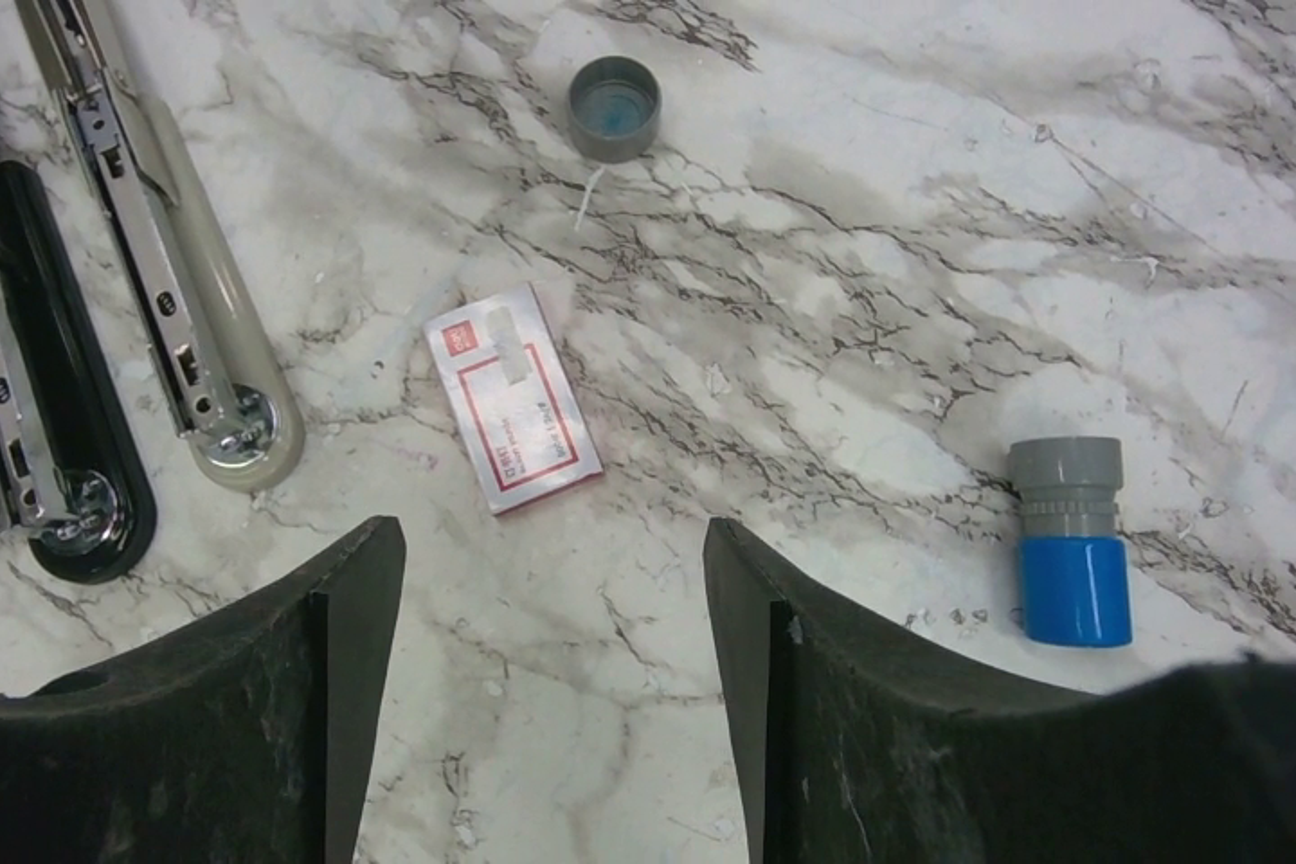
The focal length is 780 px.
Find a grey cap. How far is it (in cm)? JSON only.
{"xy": [614, 89], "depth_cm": 27.8}
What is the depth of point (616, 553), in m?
0.255
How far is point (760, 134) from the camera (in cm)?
27.6
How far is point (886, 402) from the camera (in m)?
0.258
